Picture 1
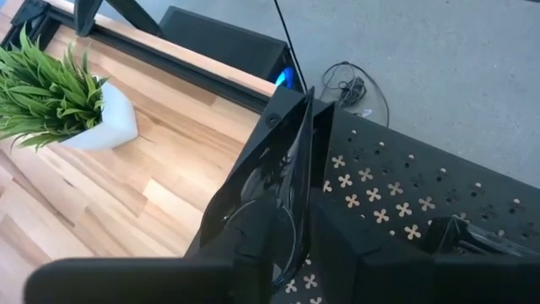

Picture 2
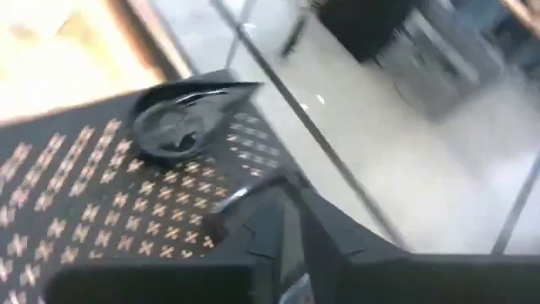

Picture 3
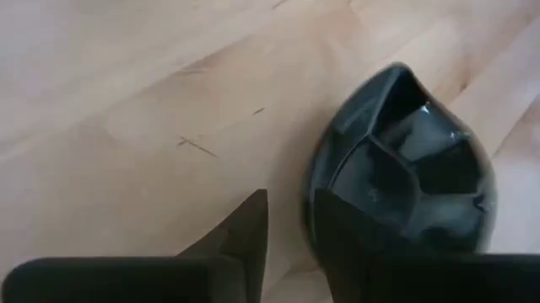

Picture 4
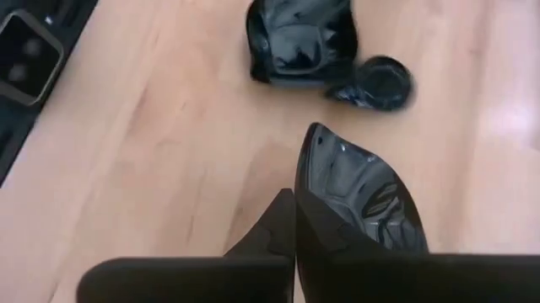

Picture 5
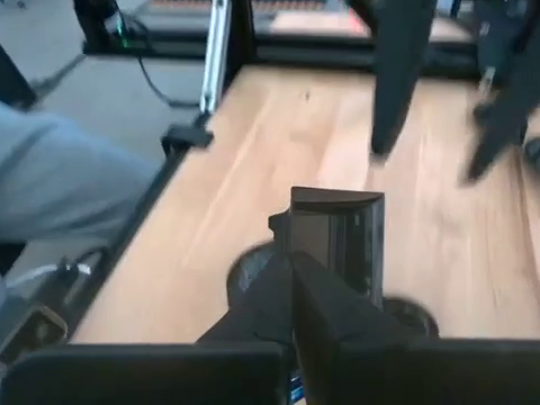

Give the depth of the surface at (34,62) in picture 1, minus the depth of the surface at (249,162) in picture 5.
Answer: -134 mm.
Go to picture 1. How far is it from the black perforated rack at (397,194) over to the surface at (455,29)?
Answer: 1252 mm.
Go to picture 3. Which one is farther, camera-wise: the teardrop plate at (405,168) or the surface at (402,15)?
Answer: The surface at (402,15).
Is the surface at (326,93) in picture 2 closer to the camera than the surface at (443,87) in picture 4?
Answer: No.
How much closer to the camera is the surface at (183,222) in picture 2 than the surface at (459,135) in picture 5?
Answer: 222 mm.
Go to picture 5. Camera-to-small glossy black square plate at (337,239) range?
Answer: 133 mm.
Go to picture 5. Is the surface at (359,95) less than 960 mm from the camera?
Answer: Yes.
